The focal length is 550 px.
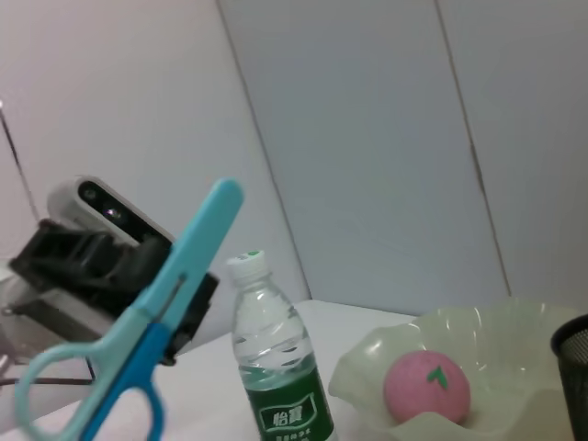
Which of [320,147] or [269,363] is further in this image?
[320,147]

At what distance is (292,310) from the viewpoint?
1.431 ft

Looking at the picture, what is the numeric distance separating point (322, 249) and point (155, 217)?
25.9 centimetres

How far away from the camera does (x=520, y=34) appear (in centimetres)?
49.2

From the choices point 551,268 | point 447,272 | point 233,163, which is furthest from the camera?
point 233,163

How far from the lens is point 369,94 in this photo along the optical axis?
0.67 m

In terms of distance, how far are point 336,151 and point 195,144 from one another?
0.25 meters

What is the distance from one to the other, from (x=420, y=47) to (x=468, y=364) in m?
0.32

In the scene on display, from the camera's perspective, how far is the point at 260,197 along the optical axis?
3.008 feet

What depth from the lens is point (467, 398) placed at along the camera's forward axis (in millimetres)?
440

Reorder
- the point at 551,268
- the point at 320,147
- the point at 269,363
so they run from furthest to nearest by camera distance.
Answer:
the point at 320,147 > the point at 551,268 > the point at 269,363

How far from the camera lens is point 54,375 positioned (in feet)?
2.57

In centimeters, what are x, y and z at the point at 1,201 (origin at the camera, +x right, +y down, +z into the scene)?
(-40.6, -2.7, 76.3)

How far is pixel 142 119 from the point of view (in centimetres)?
84.4

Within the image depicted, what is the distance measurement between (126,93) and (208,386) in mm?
447

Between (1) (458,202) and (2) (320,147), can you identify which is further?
(2) (320,147)

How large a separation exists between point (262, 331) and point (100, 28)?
0.60 metres

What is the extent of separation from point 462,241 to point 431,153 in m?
0.10

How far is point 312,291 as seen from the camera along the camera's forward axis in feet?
3.04

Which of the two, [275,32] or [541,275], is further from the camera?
[275,32]

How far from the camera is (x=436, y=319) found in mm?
546

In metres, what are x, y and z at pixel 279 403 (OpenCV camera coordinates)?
(-0.015, 0.135, 0.416)

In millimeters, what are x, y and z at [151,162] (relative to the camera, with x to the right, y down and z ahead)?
(-226, -91, 848)
